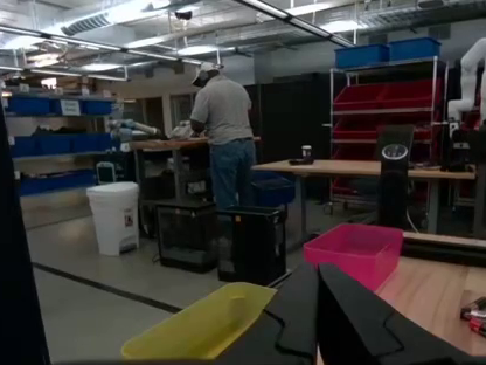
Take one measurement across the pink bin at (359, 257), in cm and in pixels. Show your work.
Physical span ≈ 13.9 cm
Opposite edges: (326, 233), (396, 264)
Span in the image = √((396 - 326)² + (264 - 233)²) = 77 px
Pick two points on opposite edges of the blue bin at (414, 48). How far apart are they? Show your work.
Physical span ≈ 46.5 cm
Opposite edges: (389, 52), (439, 45)
Span in the image = √((439 - 389)² + (52 - 45)²) = 50 px
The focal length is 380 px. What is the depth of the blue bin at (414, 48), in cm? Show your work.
Depth = focal length × physical span / span in the image = 380 × 46.5 / 50 = 353.4 cm
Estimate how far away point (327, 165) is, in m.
3.23
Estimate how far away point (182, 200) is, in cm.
313.7
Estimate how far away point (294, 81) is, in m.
4.43
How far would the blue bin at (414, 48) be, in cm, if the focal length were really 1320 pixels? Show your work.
Depth = focal length × physical span / span in the image = 1320 × 46.5 / 50 = 1227.6 cm
